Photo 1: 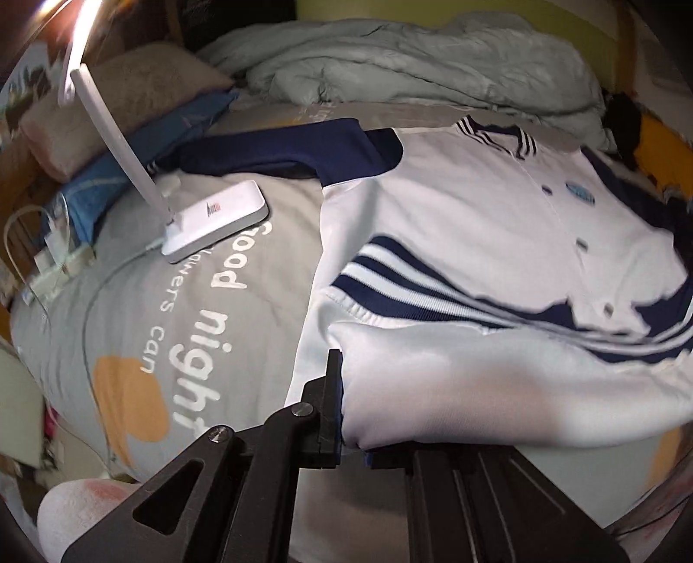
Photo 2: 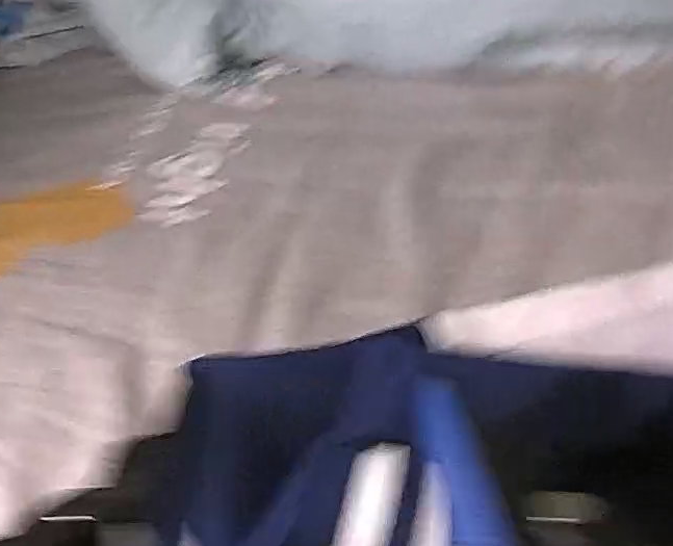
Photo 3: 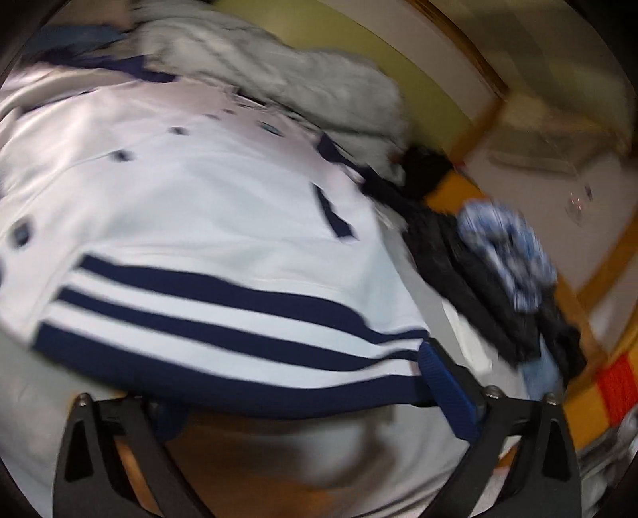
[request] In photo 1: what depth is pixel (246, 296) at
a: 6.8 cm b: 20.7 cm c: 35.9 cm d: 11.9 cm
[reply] b
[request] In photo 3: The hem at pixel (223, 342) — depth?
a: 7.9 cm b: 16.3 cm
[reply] a
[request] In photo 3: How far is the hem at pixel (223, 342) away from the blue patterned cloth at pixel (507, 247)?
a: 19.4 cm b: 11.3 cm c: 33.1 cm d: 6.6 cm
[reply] c
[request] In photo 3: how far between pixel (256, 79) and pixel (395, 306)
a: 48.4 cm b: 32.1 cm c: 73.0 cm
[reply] c
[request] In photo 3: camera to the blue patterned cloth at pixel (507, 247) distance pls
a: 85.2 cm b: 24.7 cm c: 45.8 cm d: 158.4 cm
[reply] b
